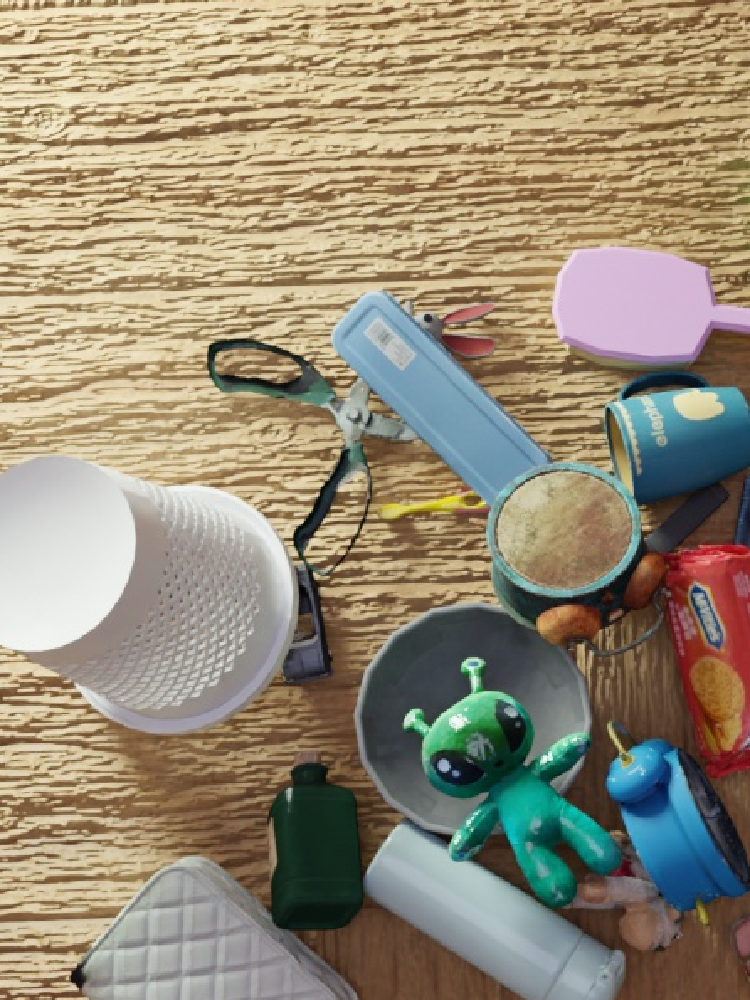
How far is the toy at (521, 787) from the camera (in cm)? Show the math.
Opposite edges: (471, 656), (562, 908)
Actual size across the view ≈ 19.4 cm
Apparent size = √((562 - 471)² + (908 - 656)²) = 268 px
Focal length ≈ 1540 px
Distance from the camera = focal length · actual size / apparent size = 1540 · 19.4 / 268 = 111.5 cm
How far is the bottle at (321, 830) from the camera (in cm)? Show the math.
Opposite edges: (314, 752), (317, 930)
Actual size across the view ≈ 13.3 cm
Apparent size = √((317 - 314)² + (930 - 752)²) = 178 px
Distance from the camera = focal length · actual size / apparent size = 1540 · 13.3 / 178 = 115.1 cm
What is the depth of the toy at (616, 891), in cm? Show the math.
Opposite edges: (586, 877), (680, 936)
Actual size across the view ≈ 8.3 cm
Apparent size = √((680 - 586)² + (936 - 877)²) = 111 px
Distance from the camera = focal length · actual size / apparent size = 1540 · 8.3 / 111 = 115.2 cm
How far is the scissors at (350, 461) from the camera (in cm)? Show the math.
Opposite edges: (218, 340), (331, 572)
Actual size across the view ≈ 20.5 cm
Apparent size = √((331 - 218)² + (572 - 340)²) = 258 px
Distance from the camera = focal length · actual size / apparent size = 1540 · 20.5 / 258 = 122.4 cm
